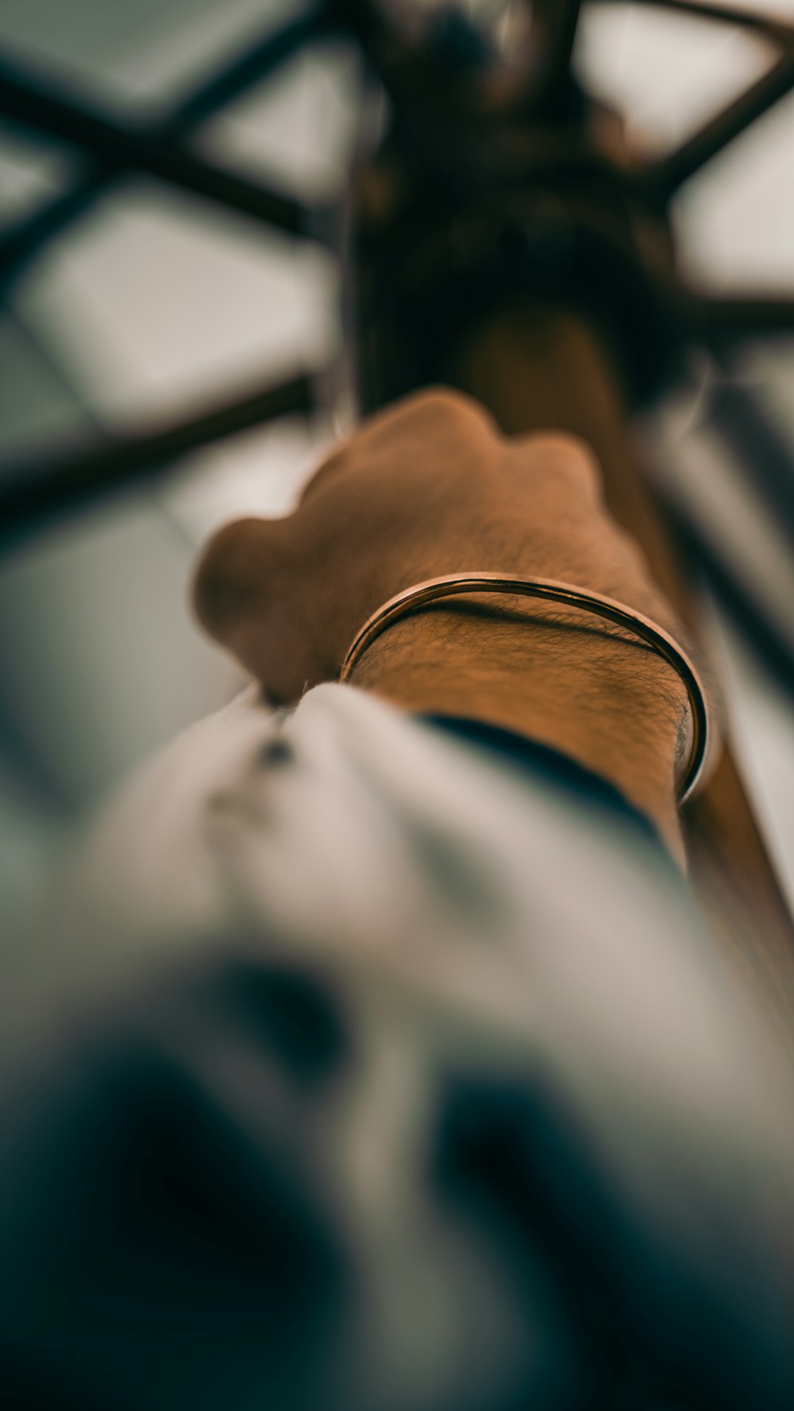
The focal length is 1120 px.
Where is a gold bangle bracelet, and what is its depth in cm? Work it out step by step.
Location: (571, 600)
Opposite edges: (404, 589), (704, 690)
Apparent size = √((704 - 404)² + (690 - 589)²) = 317 px
Real size ≈ 5.3 cm
Distance from the camera = focal length × real size / apparent size = 1120 × 5.3 / 317 = 18.7 cm
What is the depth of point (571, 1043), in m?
0.142
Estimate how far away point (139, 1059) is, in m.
0.128
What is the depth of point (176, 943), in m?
0.138
